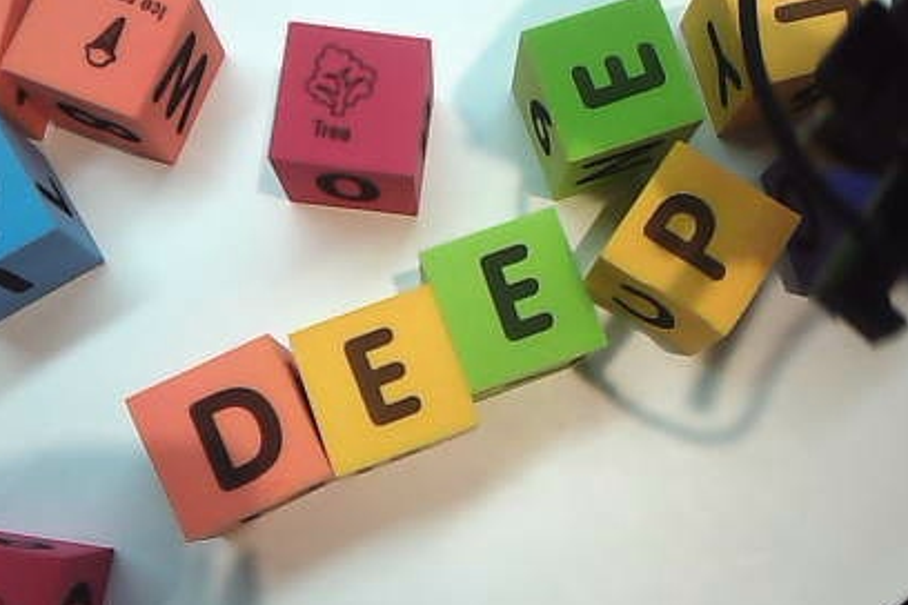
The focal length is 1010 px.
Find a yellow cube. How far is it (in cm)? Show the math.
Location: (702, 236)
Edge pixels: (640, 329), (740, 179)
Apparent size = √((740 - 640)² + (329 - 179)²) = 180 px
True size ≈ 6.6 cm
Distance = focal length × true size / apparent size = 1010 × 6.6 / 180 = 37.0 cm
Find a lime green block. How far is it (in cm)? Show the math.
Location: (512, 299)
Edge pixels: (484, 229), (540, 371)
Apparent size = √((540 - 484)² + (371 - 229)²) = 153 px
True size ≈ 5.2 cm
Distance = focal length × true size / apparent size = 1010 × 5.2 / 153 = 34.3 cm
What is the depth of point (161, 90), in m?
0.355
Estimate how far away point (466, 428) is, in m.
0.328
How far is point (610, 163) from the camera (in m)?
0.369
